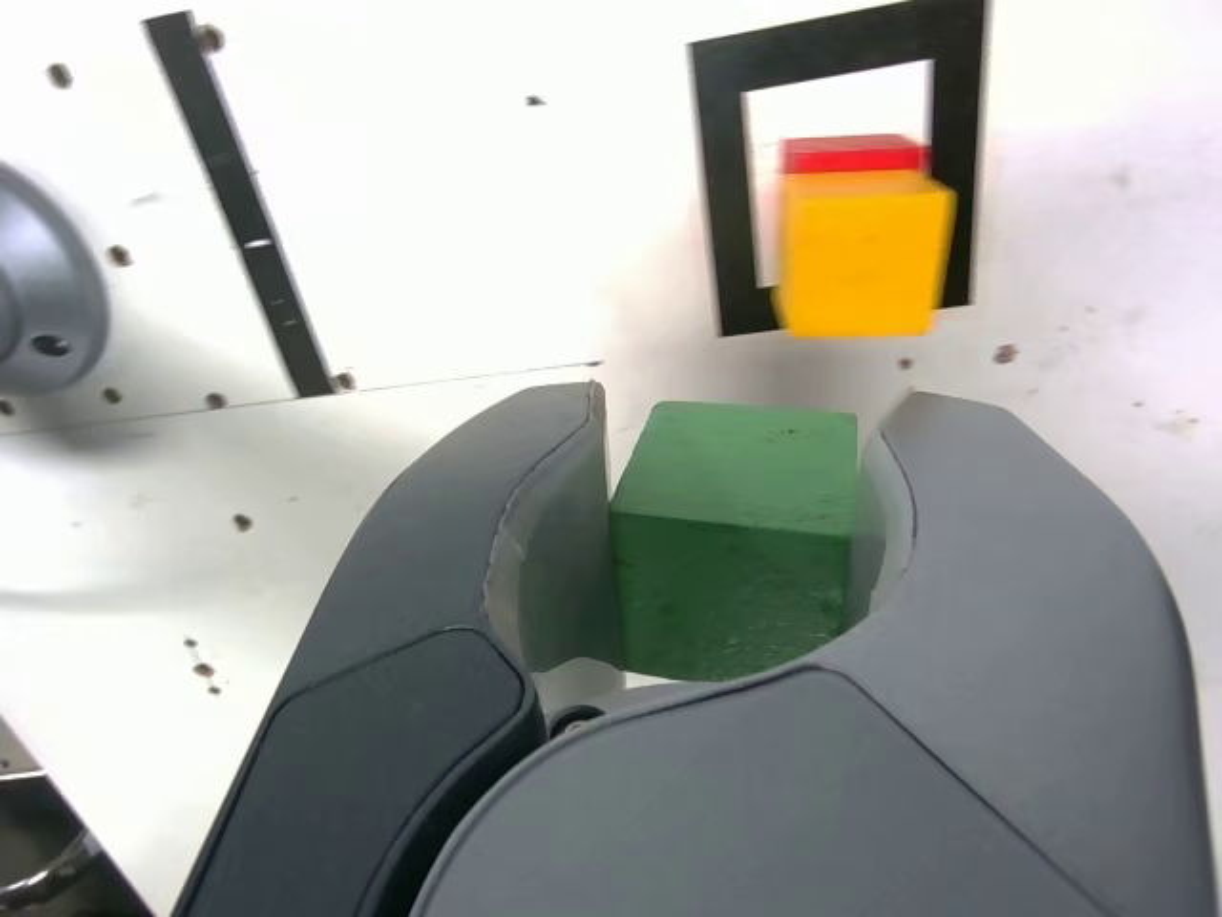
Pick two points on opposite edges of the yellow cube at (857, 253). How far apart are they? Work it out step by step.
True size ≈ 4.5 cm
Edges: (781, 253), (948, 253)
Size in pixels = 948 - 781 = 167 px
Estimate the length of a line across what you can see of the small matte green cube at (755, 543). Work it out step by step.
True size ≈ 3.7 cm
Edges: (613, 536), (848, 549)
Size in pixels = sqrt((848 - 613)^2 + (549 - 536)^2) = 235 px
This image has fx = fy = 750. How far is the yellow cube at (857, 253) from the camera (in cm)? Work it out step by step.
Depth = focal length * true size / size in pixels = 750 * 4.5 / 167 = 20.2 cm
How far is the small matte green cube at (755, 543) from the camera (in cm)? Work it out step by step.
Depth = focal length * true size / size in pixels = 750 * 3.7 / 235 = 11.8 cm
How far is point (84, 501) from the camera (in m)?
0.38
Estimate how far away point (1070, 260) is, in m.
0.28
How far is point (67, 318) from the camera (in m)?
0.31
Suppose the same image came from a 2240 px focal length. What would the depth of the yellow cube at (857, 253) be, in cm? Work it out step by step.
Depth = focal length * true size / size in pixels = 2240 * 4.5 / 167 = 60.4 cm
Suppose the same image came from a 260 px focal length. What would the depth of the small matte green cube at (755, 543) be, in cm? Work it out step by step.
Depth = focal length * true size / size in pixels = 260 * 3.7 / 235 = 4.1 cm
